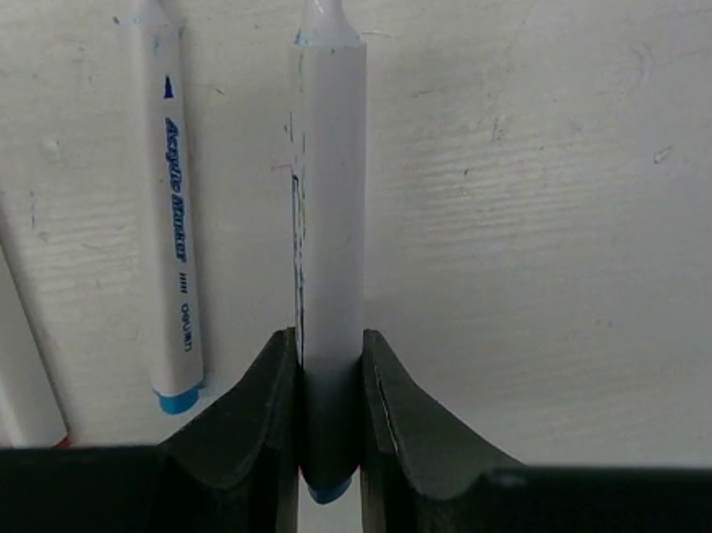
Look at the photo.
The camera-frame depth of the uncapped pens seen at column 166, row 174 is 6 in.
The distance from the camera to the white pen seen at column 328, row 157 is 4 in.
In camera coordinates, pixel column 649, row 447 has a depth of 7 in.
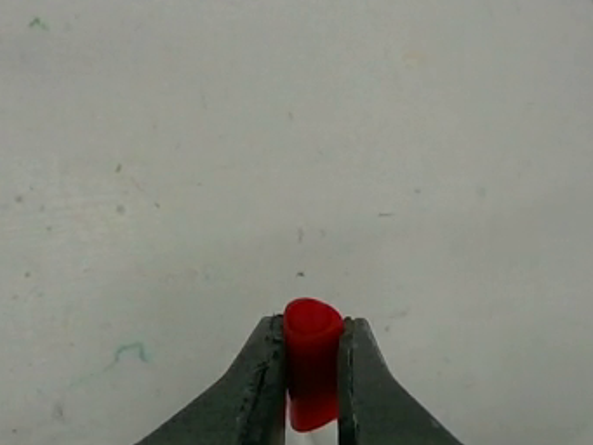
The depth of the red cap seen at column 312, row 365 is 5 in.
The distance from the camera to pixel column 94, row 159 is 12 in.
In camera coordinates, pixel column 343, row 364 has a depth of 5 in.
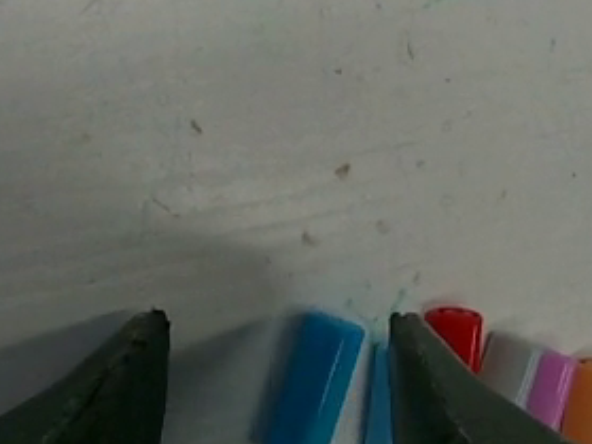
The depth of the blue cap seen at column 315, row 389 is 7 in.
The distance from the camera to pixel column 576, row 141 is 8 in.
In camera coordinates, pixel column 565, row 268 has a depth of 8 in.
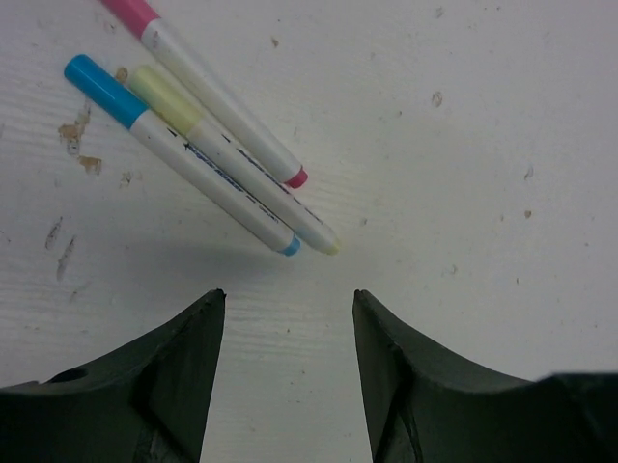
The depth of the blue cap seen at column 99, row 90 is 6 in.
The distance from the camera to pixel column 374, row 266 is 9 in.
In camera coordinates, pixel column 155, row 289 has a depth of 7 in.
